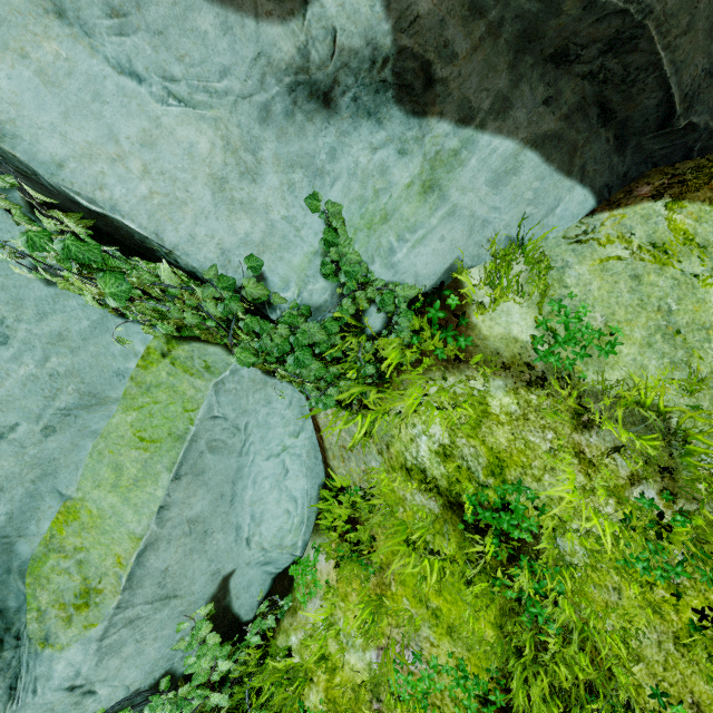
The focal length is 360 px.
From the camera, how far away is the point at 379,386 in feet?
10.8

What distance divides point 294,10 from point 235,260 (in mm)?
1411

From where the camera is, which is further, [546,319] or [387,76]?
[546,319]

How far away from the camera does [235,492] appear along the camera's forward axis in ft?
12.0

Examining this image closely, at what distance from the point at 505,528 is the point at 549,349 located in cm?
155

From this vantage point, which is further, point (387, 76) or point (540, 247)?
point (540, 247)

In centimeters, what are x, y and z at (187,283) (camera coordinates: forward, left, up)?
(243, 115, 50)

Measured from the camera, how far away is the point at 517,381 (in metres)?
2.95

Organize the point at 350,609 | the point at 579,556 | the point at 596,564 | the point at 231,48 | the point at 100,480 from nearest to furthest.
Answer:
the point at 231,48 → the point at 596,564 → the point at 579,556 → the point at 100,480 → the point at 350,609

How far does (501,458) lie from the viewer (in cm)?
309

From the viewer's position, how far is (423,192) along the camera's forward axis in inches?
106

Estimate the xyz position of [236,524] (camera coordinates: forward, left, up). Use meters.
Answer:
(3.72, 1.25, -1.75)

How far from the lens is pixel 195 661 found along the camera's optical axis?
3205 mm

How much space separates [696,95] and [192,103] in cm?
325

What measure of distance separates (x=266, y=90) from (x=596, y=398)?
3139 millimetres

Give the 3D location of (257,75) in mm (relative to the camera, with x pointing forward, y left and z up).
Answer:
(2057, 569, 1623)

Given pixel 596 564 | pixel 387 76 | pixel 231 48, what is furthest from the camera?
pixel 596 564

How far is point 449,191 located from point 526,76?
79 cm

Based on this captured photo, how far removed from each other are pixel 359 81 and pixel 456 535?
362cm

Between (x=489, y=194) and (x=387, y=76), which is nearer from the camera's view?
(x=387, y=76)

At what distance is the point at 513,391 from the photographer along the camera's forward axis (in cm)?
296

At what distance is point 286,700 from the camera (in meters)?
3.42

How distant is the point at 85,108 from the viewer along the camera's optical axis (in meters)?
1.86
